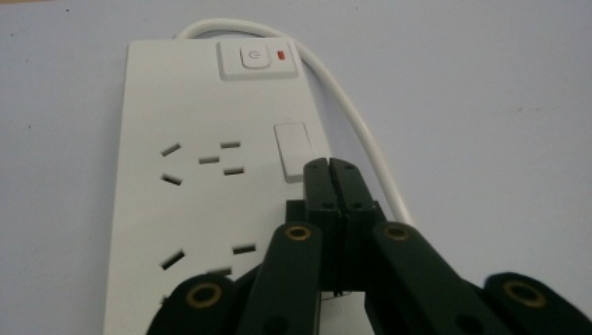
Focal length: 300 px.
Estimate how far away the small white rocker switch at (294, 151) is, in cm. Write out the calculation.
True size ≈ 1.3 cm
Endpoints: (281, 155), (311, 148)
Size in pixels = √((311 - 281)² + (155 - 148)²) = 31 px
Depth = focal length · true size / size in pixels = 300 · 1.3 / 31 = 12.6 cm
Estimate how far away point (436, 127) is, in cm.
18.3
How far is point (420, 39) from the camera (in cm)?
22.9
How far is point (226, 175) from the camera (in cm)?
12.1
